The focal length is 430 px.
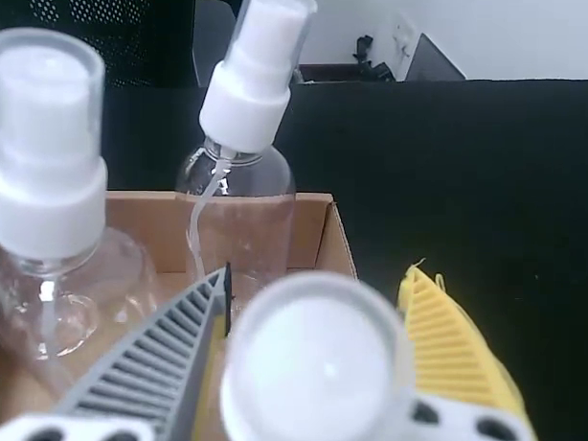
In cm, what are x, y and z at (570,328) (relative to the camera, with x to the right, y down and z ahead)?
(14.5, 5.6, 23.4)

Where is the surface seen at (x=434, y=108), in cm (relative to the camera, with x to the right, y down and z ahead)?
(11.8, -9.4, 36.8)

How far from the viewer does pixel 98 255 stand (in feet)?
0.341

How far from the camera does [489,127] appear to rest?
0.356 meters

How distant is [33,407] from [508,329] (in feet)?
0.742

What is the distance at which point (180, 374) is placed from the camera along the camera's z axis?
88mm

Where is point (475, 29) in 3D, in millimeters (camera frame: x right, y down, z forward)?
(443, -467, 1073)

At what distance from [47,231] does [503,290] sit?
234 mm

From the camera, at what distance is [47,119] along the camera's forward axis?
0.069 m

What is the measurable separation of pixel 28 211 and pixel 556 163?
354 millimetres

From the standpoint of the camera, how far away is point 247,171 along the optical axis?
129mm

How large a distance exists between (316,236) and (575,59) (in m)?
0.816

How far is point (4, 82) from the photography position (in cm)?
6.6

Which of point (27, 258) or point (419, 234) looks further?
point (419, 234)

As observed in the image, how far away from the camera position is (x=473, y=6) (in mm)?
1071

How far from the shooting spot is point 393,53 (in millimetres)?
1446

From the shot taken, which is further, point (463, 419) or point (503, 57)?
point (503, 57)

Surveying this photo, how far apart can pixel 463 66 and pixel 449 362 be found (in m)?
1.195

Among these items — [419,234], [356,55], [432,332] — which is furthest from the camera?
[356,55]

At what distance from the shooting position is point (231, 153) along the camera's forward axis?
4.89 inches

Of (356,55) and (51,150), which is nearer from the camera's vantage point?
(51,150)

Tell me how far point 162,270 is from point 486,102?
1.024 feet

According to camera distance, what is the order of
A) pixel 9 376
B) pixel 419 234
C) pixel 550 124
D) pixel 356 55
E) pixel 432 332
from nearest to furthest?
pixel 432 332 < pixel 9 376 < pixel 419 234 < pixel 550 124 < pixel 356 55
